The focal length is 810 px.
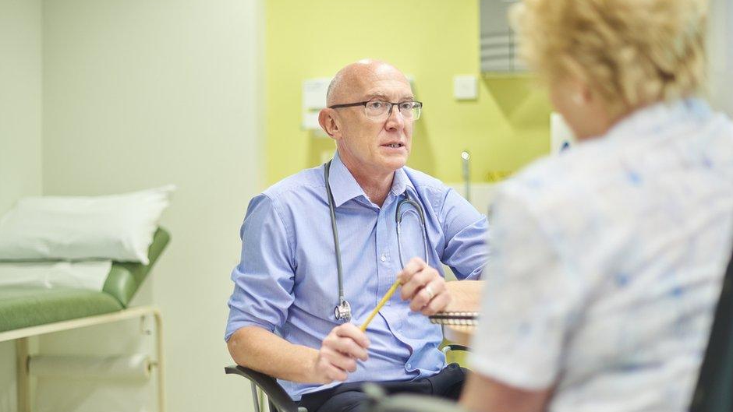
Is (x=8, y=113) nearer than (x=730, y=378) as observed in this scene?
No

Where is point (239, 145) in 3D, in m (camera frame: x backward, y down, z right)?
(-3.65, -0.28, -0.58)

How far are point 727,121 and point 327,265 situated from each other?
3.92ft

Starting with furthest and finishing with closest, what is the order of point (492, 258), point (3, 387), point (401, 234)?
1. point (3, 387)
2. point (401, 234)
3. point (492, 258)

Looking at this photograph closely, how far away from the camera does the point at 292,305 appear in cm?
199

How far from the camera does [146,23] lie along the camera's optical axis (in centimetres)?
373

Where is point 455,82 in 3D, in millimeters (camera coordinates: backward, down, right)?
(-3771, -581, 414)

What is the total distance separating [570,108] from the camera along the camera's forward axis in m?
0.89

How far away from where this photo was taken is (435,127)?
12.5 ft

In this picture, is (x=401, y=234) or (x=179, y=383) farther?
(x=179, y=383)

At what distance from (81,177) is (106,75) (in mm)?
492

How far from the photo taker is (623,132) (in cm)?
84

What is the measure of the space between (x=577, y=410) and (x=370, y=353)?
117cm

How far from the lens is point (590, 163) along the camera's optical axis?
0.81m

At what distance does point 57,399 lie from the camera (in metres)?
3.68

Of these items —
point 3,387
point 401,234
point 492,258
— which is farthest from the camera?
point 3,387

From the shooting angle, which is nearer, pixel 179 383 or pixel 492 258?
pixel 492 258

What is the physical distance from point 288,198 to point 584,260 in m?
1.31

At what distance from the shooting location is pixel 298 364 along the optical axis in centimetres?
173

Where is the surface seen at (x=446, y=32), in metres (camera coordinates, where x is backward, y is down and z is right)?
(-3.81, -0.82, 0.38)

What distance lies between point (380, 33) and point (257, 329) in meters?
2.34

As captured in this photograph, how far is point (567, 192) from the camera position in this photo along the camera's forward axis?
30.8 inches

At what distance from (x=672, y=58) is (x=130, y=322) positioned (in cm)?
320
